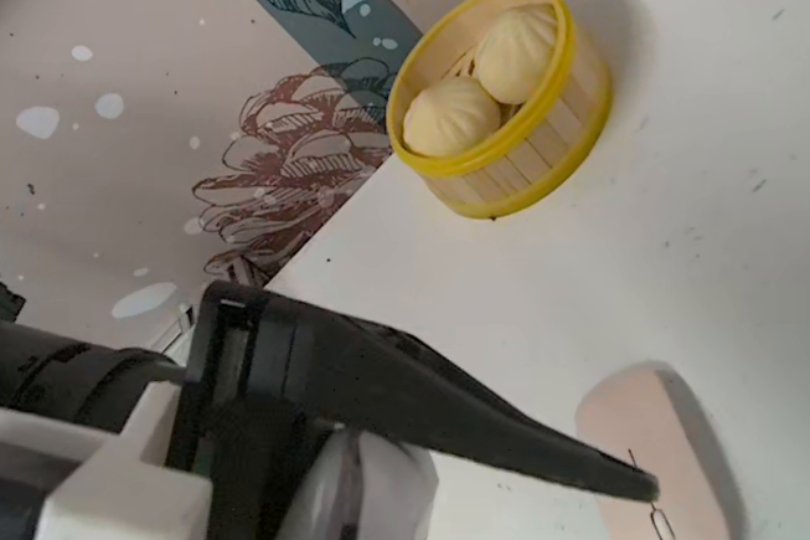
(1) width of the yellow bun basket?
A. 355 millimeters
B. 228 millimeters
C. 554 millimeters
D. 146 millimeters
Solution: D
